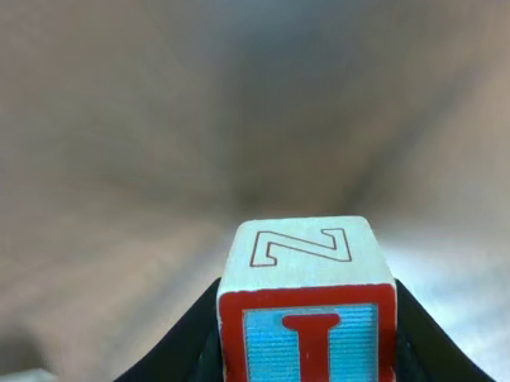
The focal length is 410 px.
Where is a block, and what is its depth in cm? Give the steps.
Position in the image: (306, 289)
Edge pixels: (217, 299), (395, 299)
Apparent size = 395 − 217 = 178 px
True size ≈ 3.0 cm
Distance from the camera = focal length × true size / apparent size = 410 × 3.0 / 178 = 6.9 cm
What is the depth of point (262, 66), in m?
0.146
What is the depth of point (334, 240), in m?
0.083
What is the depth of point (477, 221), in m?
0.146
